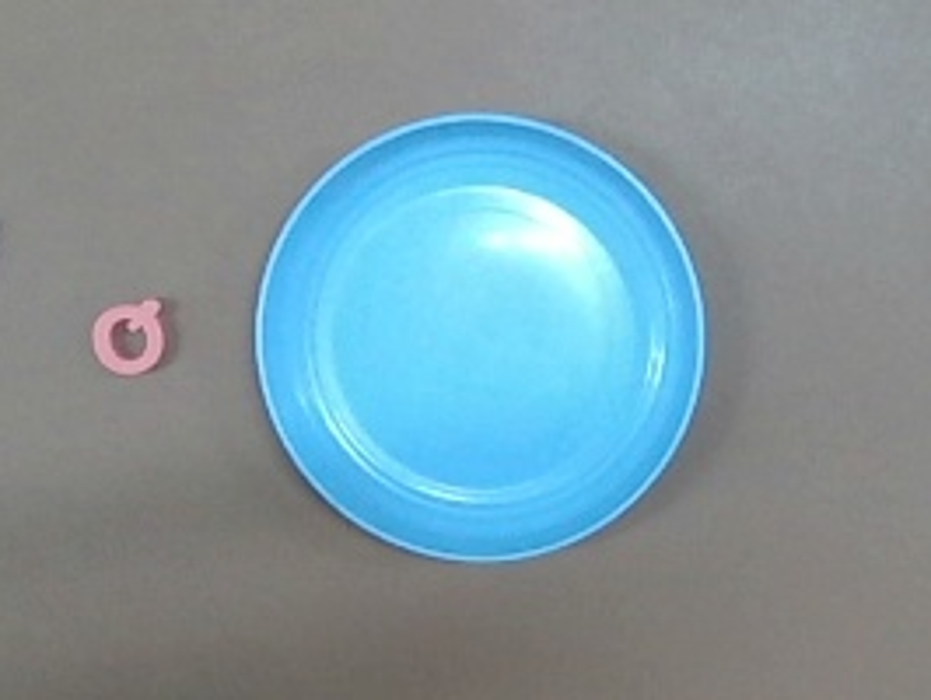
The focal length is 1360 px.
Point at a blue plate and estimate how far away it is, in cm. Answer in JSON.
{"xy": [484, 309], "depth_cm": 61.0}
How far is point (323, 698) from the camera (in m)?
0.65
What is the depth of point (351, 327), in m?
0.61
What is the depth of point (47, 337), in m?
0.62
